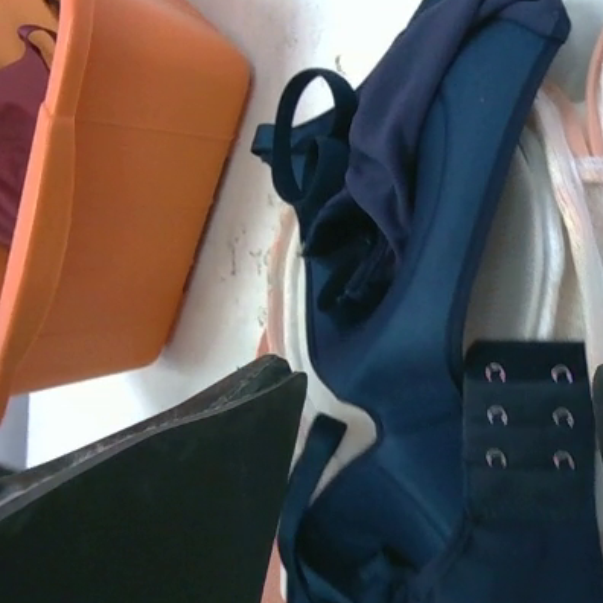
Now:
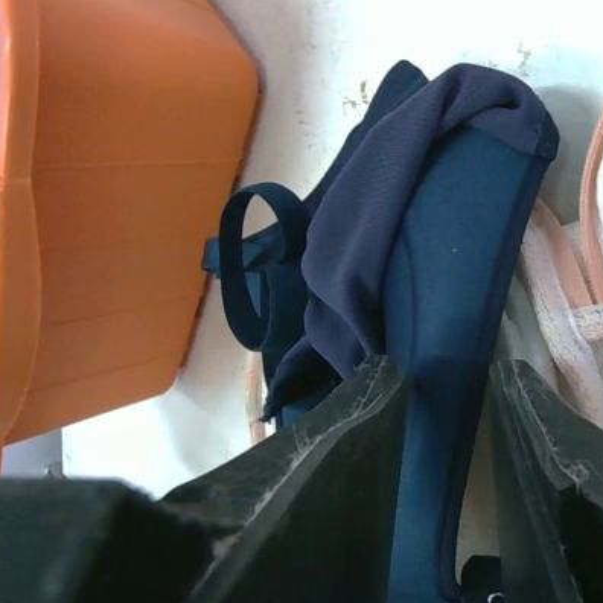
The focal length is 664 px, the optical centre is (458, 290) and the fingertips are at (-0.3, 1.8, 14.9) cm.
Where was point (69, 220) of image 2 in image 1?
[95, 168]
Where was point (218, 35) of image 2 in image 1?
[219, 41]
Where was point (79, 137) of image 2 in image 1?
[111, 99]
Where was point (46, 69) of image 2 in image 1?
[93, 44]
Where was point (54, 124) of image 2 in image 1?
[93, 84]
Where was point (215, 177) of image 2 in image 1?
[212, 151]
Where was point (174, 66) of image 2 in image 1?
[186, 53]
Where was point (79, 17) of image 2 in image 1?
[121, 10]
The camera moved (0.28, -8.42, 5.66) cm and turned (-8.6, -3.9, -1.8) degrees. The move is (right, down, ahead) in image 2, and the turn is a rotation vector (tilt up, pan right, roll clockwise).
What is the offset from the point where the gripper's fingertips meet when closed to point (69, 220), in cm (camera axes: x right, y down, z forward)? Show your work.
In image 1: (95, 168)
Lens distortion: small
Without the rotation = (95, 168) rotated by (8.6, 3.9, 1.8) degrees = (144, 56)
Disparity in y = 56 - 220 = -164 px
Pixels from centre = 56 - 290 = -234 px
Depth = (focal length * move down - pixels from centre * move ahead) / disparity = (664 * (-8.42) - (-234) * 5.66) / (-164) = (-5590.88 - (-1324.44)) / (-164) = -4266.44 / (-164) = 26.0 cm
Right of the camera ≈ -15.4 cm
Down from the camera ≈ -2.8 cm
Offset = (right, down, depth) - fingertips = (-15.4, -2.8, 26.0) - (-0.3, 1.8, 14.9) = (-15.1, -4.6, 11.1) cm
If I closed now, would that point be between the fingertips? no
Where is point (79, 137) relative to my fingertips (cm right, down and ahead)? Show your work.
In image 1: (111, 99)
Lens distortion: small
Without the rotation = (111, 99) rotated by (8.6, 3.9, 1.8) degrees = (157, -17)
Disparity in y = -17 - 137 = -154 px
Pixels from centre = -17 - 290 = -307 px
Depth = (focal length * move down - pixels from centre * move ahead) / disparity = (664 * (-8.42) - (-307) * 5.66) / (-154) = (-5590.88 - (-1737.62)) / (-154) = -3853.26 / (-154) = 25.0 cm
Right of the camera = (x - centre x) * depth / focal length = (79 - 458) * 25.0 / 664 = -14.3 cm
Down from the camera = (y - centre y) * depth / focal length = (137 - 290) * 25.0 / 664 = -5.8 cm
Offset = (right, down, depth) - fingertips = (-14.3, -5.8, 25.0) - (-0.3, 1.8, 14.9) = (-14.0, -7.6, 10.1) cm
If I closed now, would that point be between the fingertips? no
